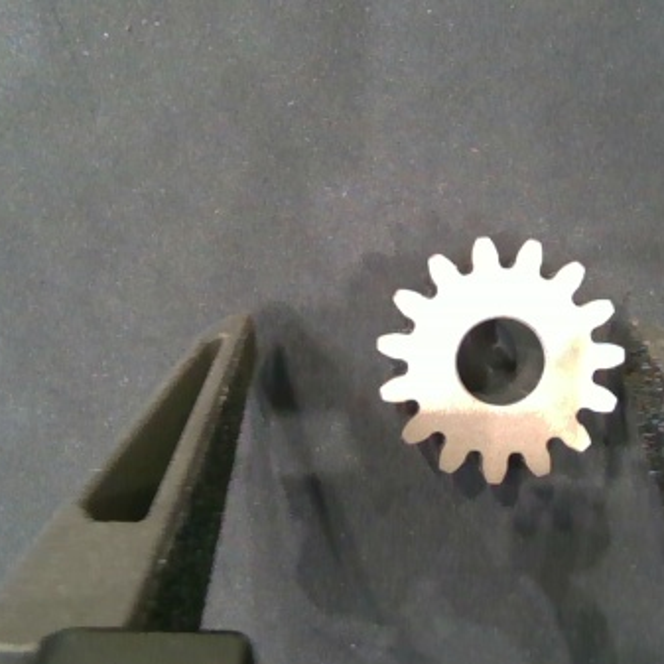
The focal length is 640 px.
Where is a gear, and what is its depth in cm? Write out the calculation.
Pixel: (505, 422)
Opposite edges: (380, 352), (598, 369)
Size in the image = √((598 − 380)² + (369 − 352)²) = 219 px
Real size ≈ 3.7 cm
Depth = focal length × real size ÷ size in the image = 640 × 3.7 ÷ 219 = 10.8 cm
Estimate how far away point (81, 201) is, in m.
0.132
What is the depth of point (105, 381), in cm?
13.4
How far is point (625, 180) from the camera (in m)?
0.134
